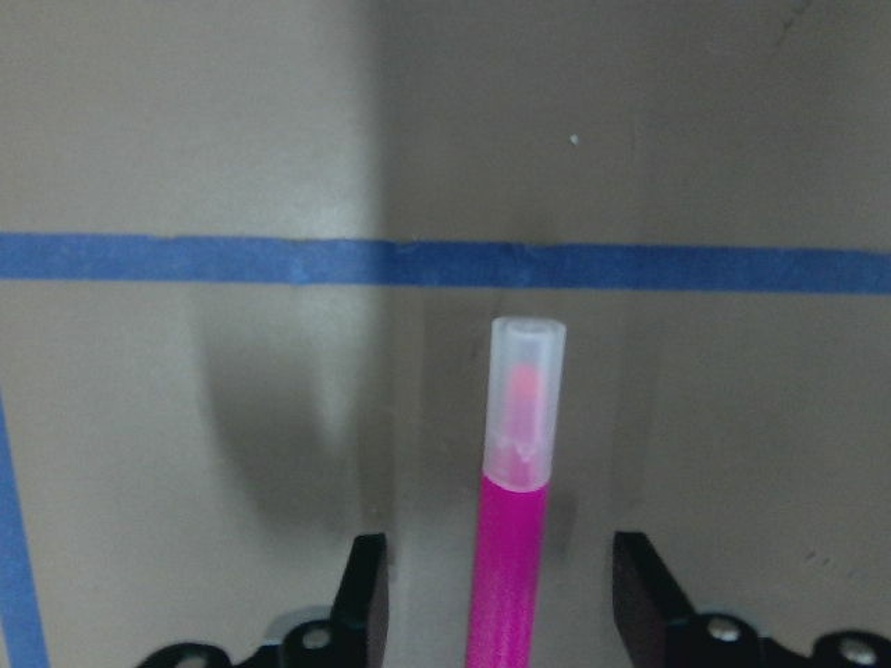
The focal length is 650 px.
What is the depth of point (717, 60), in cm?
13.2
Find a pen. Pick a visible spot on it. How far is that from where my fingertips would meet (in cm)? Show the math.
Where the fingertips would meet: at (499, 568), depth ≈ 16.0 cm
Pen: at (526, 344), depth ≈ 14.0 cm
Ahead = object depth - fingertip depth = 14.0 - 16.0 = -2.0 cm
Right of the fingertips ≈ 0.4 cm
Down from the fingertips ≈ -5.6 cm
Total distance = √(ahead² + right² + down²) = √((-2.0)² + 0.4² + (-5.6)²) = 6.0 cm
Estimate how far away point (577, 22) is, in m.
0.129
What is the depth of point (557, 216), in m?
0.139
